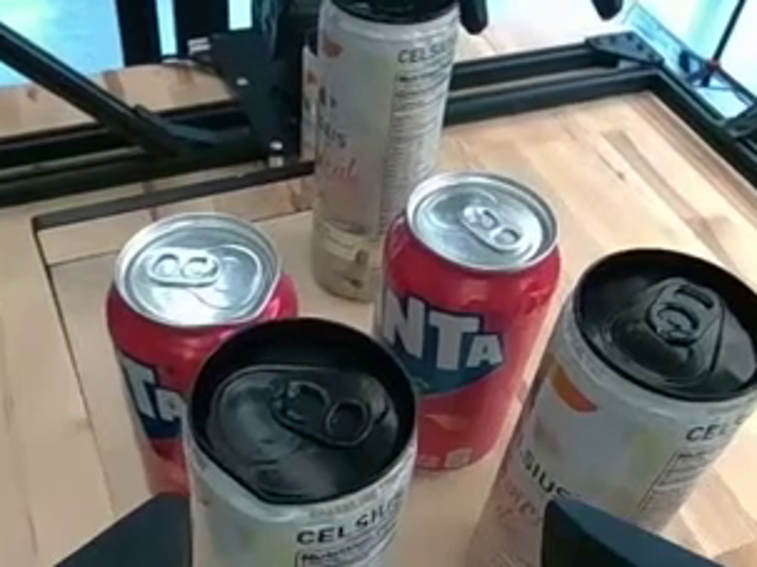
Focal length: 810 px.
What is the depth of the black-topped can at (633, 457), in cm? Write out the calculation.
Physical size ≈ 5.1 cm
Edge pixels: (528, 405), (694, 488)
Size in pixels = √((694 − 528)² + (488 − 405)²) = 186 px
Depth = focal length × physical size / size in pixels = 810 × 5.1 / 186 = 22.2 cm
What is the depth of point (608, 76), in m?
0.838
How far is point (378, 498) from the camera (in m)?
0.183
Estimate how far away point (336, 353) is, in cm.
20.3
